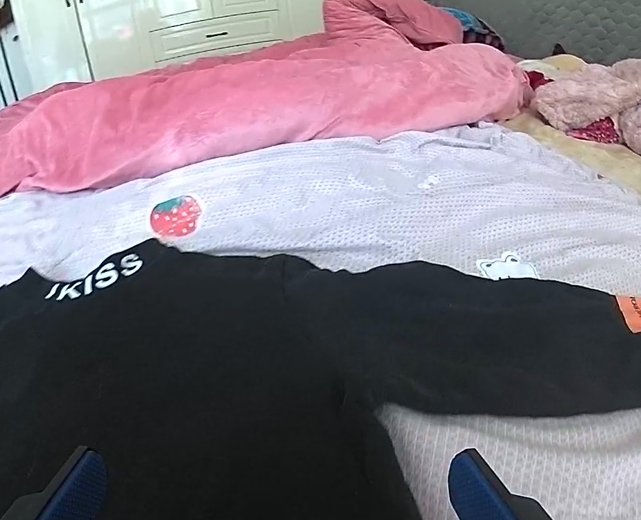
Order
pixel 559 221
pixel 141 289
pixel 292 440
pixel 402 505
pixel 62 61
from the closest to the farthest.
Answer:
pixel 402 505, pixel 292 440, pixel 141 289, pixel 559 221, pixel 62 61

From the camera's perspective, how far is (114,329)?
280 millimetres

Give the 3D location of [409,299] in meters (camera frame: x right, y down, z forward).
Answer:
(0.062, 0.026, 0.290)

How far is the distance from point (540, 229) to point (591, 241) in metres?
0.06

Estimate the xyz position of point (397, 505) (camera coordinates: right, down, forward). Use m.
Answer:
(0.036, 0.105, 0.160)

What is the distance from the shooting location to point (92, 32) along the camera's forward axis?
2054 millimetres

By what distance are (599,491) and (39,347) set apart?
1.235 ft

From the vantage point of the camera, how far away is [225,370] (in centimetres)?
24.1

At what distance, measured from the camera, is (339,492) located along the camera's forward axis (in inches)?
6.66

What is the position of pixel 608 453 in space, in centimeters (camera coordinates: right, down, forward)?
(15.6, 9.1, 16.9)

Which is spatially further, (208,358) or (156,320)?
(156,320)

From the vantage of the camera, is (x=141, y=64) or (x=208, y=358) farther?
(x=141, y=64)

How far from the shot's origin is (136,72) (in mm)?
2299

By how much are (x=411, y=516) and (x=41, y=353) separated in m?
0.28

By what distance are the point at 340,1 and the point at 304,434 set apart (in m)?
1.22

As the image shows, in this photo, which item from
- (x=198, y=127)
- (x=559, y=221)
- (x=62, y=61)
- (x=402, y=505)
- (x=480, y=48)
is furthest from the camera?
(x=62, y=61)

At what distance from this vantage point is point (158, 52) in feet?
7.51

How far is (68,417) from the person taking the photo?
21.1cm

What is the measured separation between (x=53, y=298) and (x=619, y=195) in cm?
65.0

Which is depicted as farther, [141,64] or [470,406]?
[141,64]

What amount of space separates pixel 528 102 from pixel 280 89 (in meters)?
0.61

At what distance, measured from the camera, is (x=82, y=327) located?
0.935 feet

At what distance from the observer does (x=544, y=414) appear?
206 mm
